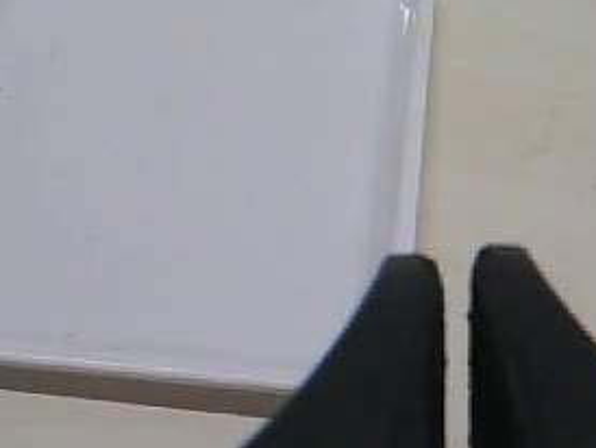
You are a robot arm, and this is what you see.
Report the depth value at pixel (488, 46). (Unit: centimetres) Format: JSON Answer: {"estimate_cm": 45.8}
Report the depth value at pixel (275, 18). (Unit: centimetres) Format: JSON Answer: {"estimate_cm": 47.1}
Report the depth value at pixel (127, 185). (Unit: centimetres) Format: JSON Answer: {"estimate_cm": 39.2}
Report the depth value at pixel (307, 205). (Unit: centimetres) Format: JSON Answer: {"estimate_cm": 38.7}
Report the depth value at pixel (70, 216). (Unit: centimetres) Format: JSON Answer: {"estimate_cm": 38.1}
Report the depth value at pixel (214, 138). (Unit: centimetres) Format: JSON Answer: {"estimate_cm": 41.1}
